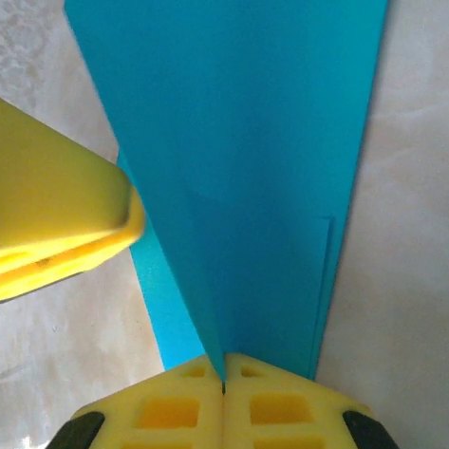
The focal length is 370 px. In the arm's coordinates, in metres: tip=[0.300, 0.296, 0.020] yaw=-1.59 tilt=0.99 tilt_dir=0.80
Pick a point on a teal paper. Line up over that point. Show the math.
Teal paper: pixel (249, 142)
Spot straight below the gripper: (249, 367)
Gap right in the picture ≈ 0.007 m
Gap up in the picture ≈ 0.059 m
Picture right, in the arm's axes = (cos(yaw), sin(yaw)) = (cos(-1.59), sin(-1.59)) = (-0.019, -1.000)
Picture up, in the arm's axes = (-sin(yaw), cos(yaw)) = (1.000, -0.019)
Move = gap right * picture right + gap up * picture up = 0.007 * (-0.019, -1.000) + 0.059 * (1.000, -0.019) = (0.059, -0.008) m
Goal = tip + move = (0.300, 0.296) + (0.059, -0.008) = (0.359, 0.288) m
Length of the move = sqrt(0.059^2 + (-0.008)^2) = 0.060 m
Already lined up (within 0.02 m)? 0.060 >= 0.02, so no
